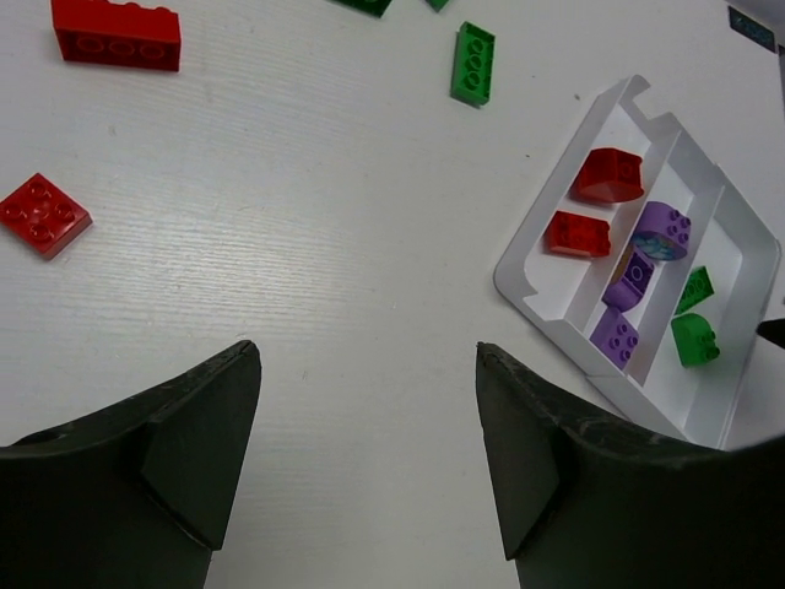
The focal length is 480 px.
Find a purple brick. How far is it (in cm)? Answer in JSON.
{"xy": [615, 336], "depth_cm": 41.0}
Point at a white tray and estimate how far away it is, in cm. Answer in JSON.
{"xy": [688, 404], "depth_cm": 47.5}
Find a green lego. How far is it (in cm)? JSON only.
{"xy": [472, 68], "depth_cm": 40.0}
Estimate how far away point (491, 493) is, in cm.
36.9
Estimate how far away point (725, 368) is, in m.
0.475
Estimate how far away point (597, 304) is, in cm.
39.8
